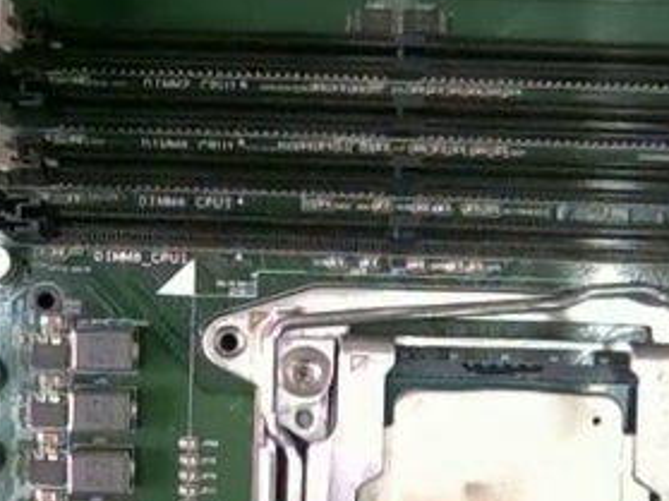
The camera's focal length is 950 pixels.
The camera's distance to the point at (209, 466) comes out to 16.1 cm.
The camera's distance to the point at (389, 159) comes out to 17.0 cm.
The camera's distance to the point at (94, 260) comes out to 16.2 cm.
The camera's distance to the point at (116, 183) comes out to 16.3 cm.
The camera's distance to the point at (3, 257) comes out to 15.3 cm.
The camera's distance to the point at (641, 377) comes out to 16.7 cm.
